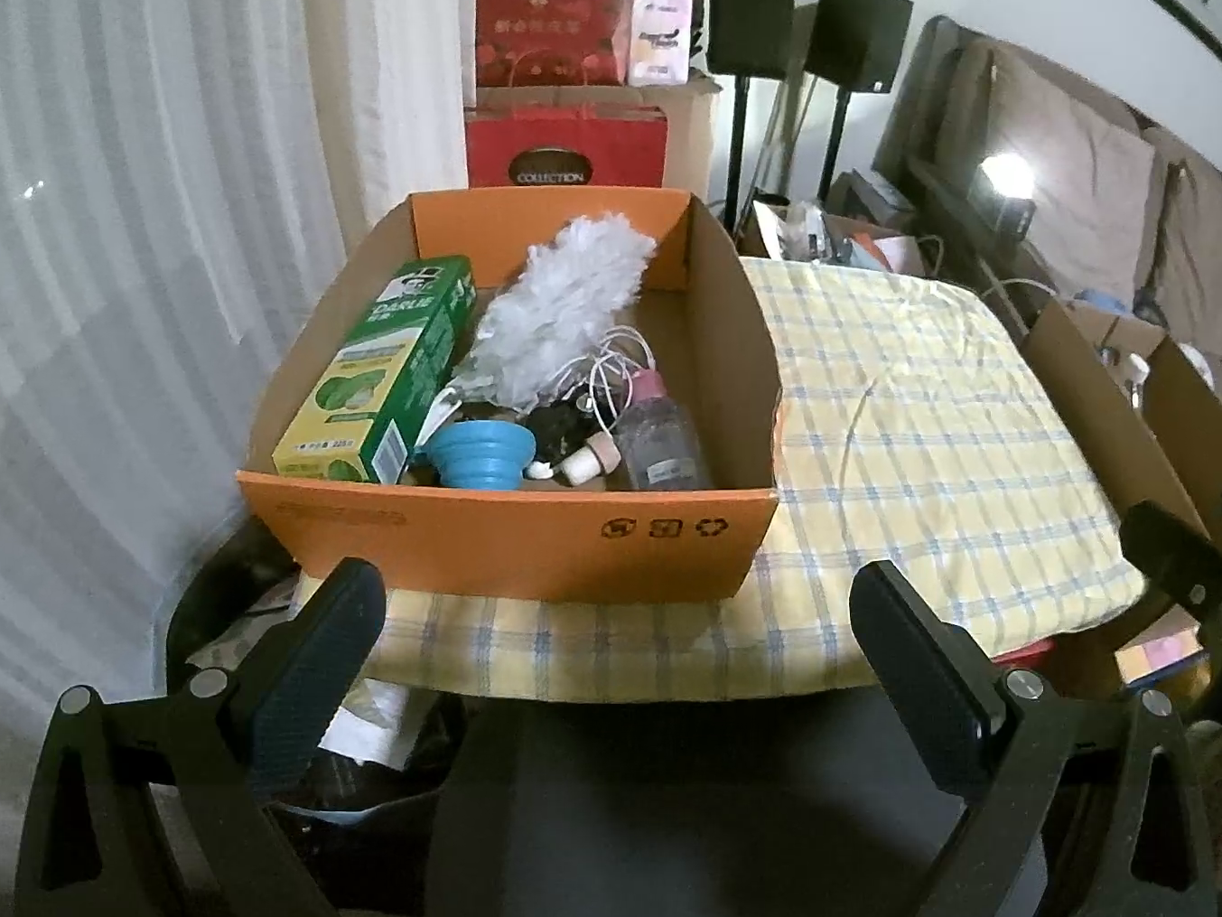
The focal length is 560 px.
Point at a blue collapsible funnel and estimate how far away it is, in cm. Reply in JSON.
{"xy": [481, 457], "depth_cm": 27.7}
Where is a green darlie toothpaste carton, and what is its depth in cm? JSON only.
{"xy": [387, 376], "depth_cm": 28.9}
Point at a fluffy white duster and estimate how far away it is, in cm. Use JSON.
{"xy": [558, 313], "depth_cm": 34.5}
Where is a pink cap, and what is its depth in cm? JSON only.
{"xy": [647, 386], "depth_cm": 35.0}
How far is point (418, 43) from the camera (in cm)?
45.7
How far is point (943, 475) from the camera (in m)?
0.345
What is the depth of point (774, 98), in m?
1.096
